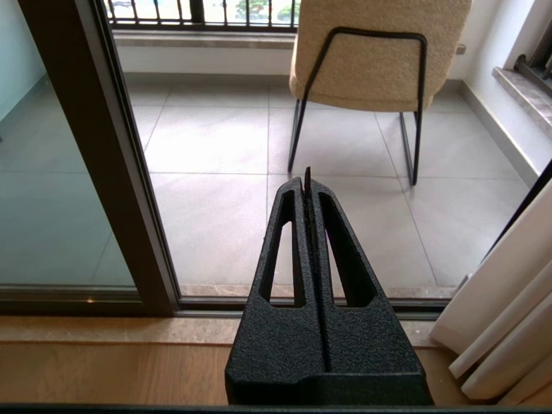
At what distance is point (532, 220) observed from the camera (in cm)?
70.9

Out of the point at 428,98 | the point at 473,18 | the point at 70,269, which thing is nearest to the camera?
the point at 70,269

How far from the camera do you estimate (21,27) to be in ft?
1.85

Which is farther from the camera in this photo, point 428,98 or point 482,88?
point 482,88

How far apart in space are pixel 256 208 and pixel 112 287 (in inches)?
26.55

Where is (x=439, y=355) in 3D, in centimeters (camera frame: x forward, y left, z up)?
(110.0, -48.3, -44.2)

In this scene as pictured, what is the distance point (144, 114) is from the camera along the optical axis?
2097 mm

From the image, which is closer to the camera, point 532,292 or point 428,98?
point 532,292

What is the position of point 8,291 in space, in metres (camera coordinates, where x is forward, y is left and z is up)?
(1.094, 0.801, -0.254)

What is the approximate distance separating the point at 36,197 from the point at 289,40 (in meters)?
1.76

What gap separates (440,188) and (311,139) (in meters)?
0.68

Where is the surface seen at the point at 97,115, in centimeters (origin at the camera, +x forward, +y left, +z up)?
(66.6, 32.0, 16.4)

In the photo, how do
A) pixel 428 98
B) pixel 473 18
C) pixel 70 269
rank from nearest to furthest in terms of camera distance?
1. pixel 70 269
2. pixel 428 98
3. pixel 473 18

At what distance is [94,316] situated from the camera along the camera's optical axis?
1142 millimetres

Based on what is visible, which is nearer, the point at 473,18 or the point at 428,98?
the point at 428,98

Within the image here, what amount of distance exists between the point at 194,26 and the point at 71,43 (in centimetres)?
187.1

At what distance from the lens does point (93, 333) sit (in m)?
1.10

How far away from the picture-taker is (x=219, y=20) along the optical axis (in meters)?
2.27

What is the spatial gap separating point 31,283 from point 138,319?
1.061 ft

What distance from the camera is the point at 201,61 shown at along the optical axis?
2.26 metres

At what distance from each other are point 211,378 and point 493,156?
1719mm

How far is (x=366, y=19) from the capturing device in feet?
4.04

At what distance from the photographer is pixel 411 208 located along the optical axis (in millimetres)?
1618
